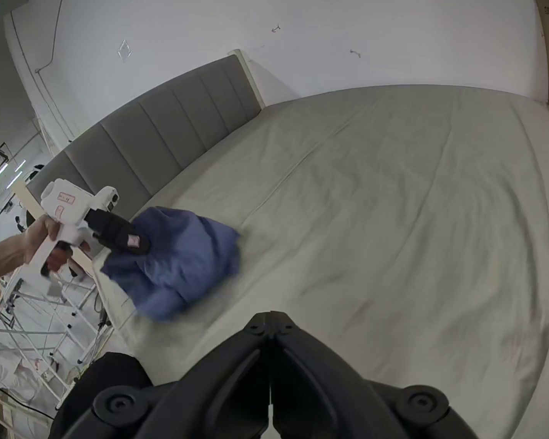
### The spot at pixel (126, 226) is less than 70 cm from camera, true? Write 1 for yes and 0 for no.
1

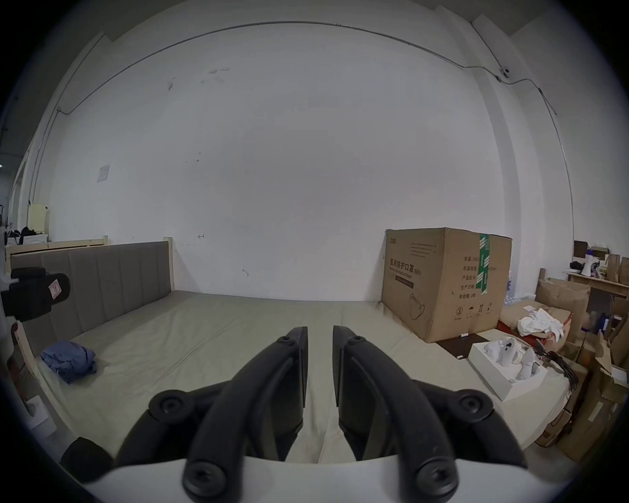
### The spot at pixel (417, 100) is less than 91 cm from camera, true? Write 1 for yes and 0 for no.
0

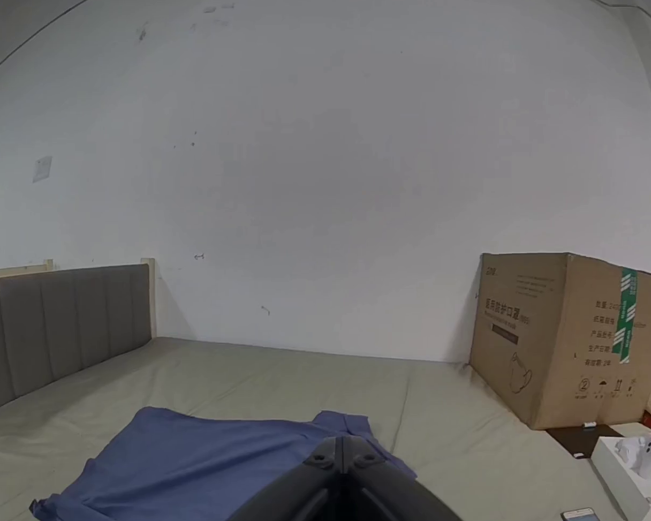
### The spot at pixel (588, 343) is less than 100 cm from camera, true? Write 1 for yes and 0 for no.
1

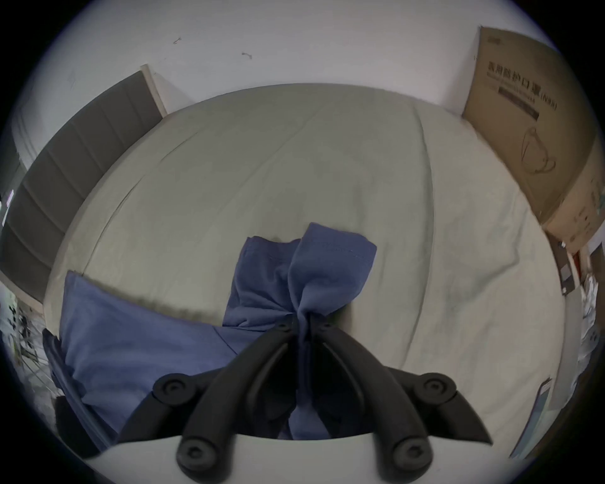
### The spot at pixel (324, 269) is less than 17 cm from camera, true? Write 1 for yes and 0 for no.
1

